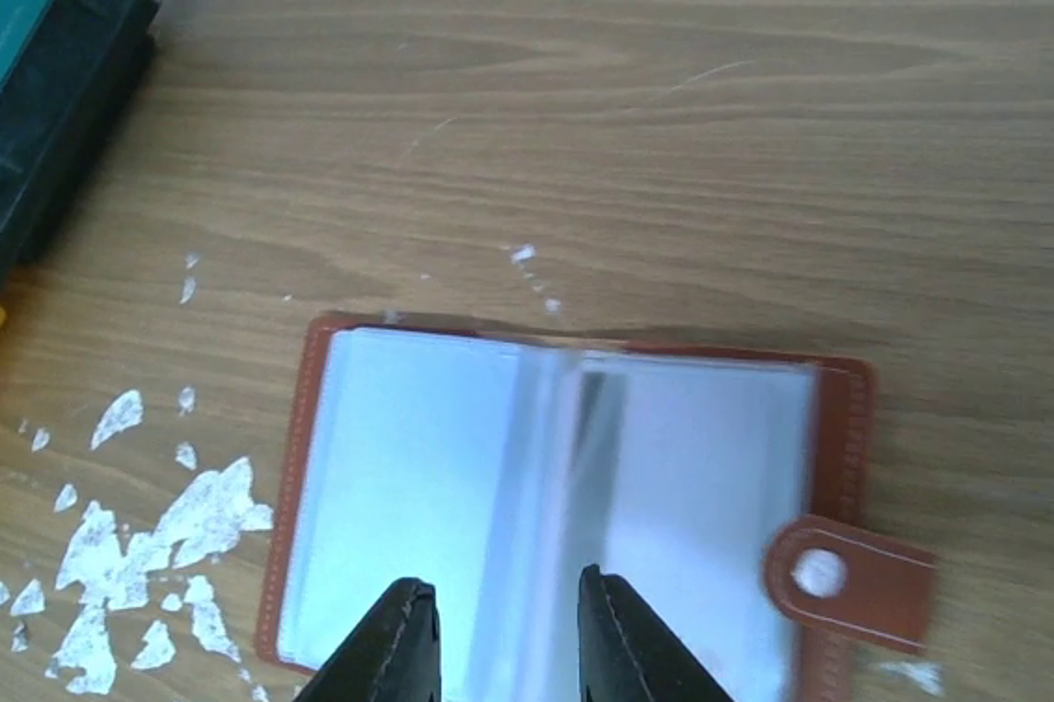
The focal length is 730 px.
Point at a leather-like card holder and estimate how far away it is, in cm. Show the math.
Pixel: (485, 466)
Opposite edges: (278, 506), (931, 580)
Apparent size = sqrt((931 - 278)^2 + (580 - 506)^2) = 657 px
Real size: about 17.1 cm
Distance from the camera = focal length * real size / apparent size = 730 * 17.1 / 657 = 19.0 cm
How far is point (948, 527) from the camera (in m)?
0.159
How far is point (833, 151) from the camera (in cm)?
18.1
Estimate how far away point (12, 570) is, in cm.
26.4
